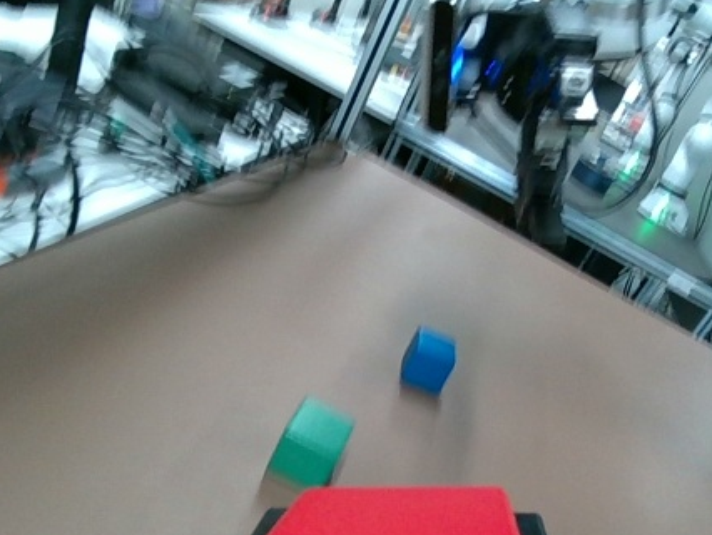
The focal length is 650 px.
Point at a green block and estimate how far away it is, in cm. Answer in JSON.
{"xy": [310, 450], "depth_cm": 53.9}
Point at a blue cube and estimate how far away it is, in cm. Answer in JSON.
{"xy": [428, 363], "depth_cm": 75.3}
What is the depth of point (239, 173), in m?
1.067
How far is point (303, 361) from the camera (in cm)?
70.7
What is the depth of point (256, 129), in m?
1.238
